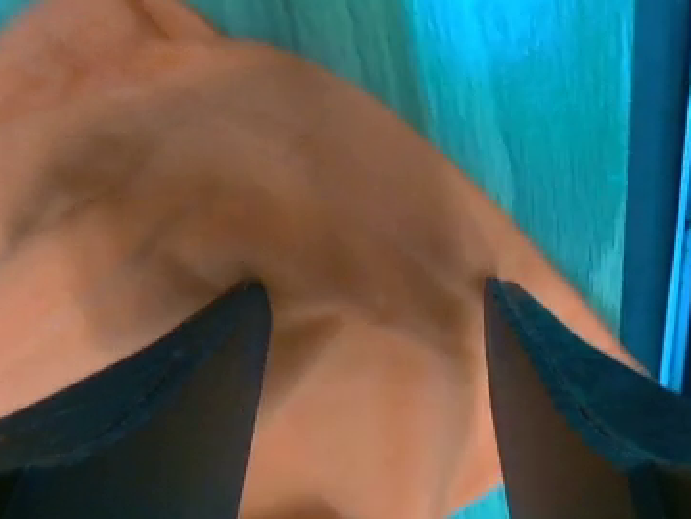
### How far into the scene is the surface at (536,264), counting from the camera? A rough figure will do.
16 centimetres.

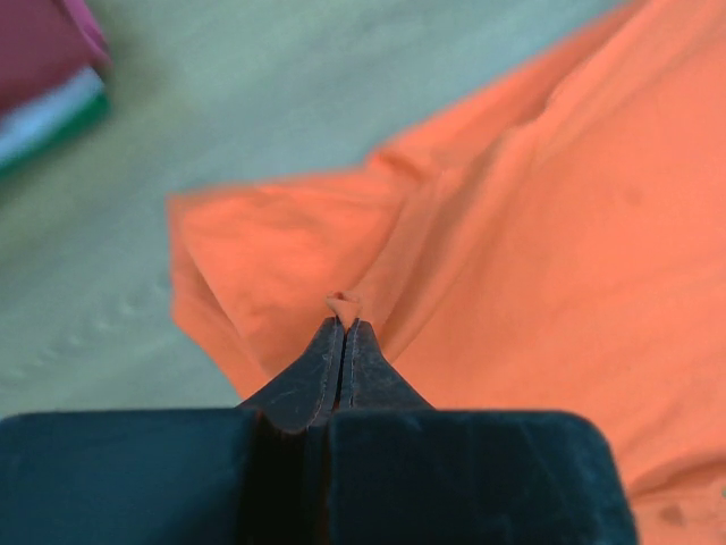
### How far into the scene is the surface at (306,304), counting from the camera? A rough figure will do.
29 centimetres.

